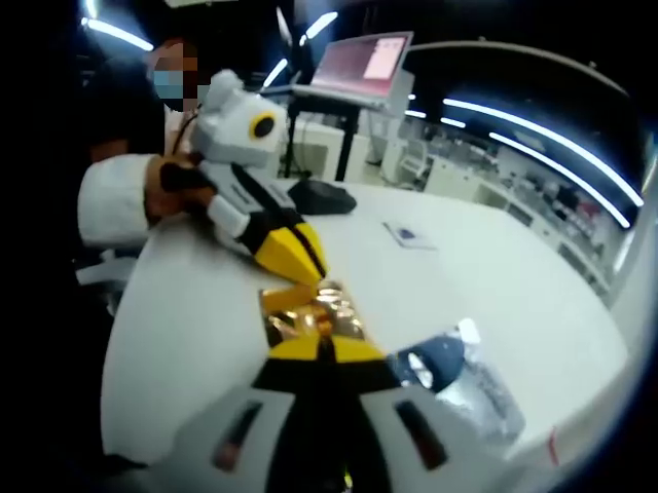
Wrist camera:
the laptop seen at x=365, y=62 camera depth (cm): 43.4
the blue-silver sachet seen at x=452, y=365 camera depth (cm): 11.7
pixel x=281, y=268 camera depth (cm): 15.9
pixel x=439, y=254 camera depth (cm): 25.7
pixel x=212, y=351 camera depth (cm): 10.4
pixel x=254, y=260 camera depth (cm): 18.3
